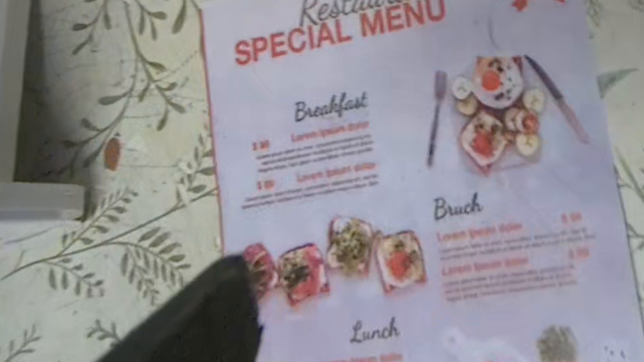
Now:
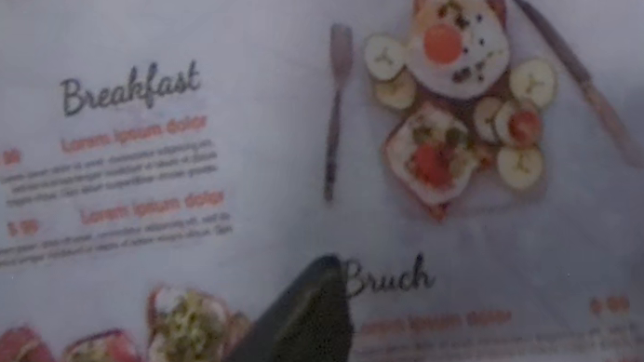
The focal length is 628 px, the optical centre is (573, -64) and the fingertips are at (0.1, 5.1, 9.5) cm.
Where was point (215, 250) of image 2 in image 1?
[368, 195]
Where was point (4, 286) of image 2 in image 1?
[251, 219]
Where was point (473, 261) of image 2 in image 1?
[503, 195]
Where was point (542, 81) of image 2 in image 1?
[538, 99]
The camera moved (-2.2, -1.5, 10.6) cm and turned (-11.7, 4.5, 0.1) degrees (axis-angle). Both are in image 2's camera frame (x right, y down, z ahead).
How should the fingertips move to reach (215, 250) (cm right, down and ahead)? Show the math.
In image 1: (368, 195)
Lens distortion: small
Without the rotation = (368, 195) rotated by (11.7, -4.5, -0.1) degrees = (326, 60)
Disparity in y = 60 - 250 = -190 px
Pixels from centre = 60 - (-64) = 124 px
Depth = (focal length · move down - pixels from centre · move ahead) / disparity = (628 · (-1.5) - 124 · 10.6) / (-190) = (-942 - 1314.4) / (-190) = -2256.4 / (-190) = 11.9 cm
Right of the camera ≈ -6.8 cm
Down from the camera ≈ 5.5 cm
From the fingertips = (right, down, depth) - fingertips = (-6.8, 5.5, 11.9) - (0.1, 5.1, 9.5) = (-6.9, 0.4, 2.4) cm
Is that point where the fingertips would close? no
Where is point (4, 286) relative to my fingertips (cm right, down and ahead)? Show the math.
In image 1: (251, 219)
Lens distortion: small
Without the rotation = (251, 219) rotated by (11.7, -4.5, -0.1) degrees = (211, 85)
Disparity in x = 211 - 4 = 207 px
Pixels from centre = 211 - 573 = -362 px
Depth = (focal length · move right - pixels from centre · move ahead) / disparity = (628 · (-2.2) - (-362) · 10.6) / 207 = (-1381.6 - (-3837.2)) / 207 = 2455.6 / 207 = 11.9 cm
Right of the camera ≈ -10.8 cm
Down from the camera ≈ 6.2 cm
From the fingertips = (right, down, depth) - fingertips = (-10.8, 6.2, 11.9) - (0.1, 5.1, 9.5) = (-10.9, 1.1, 2.4) cm
Is that point where the fingertips would close? no
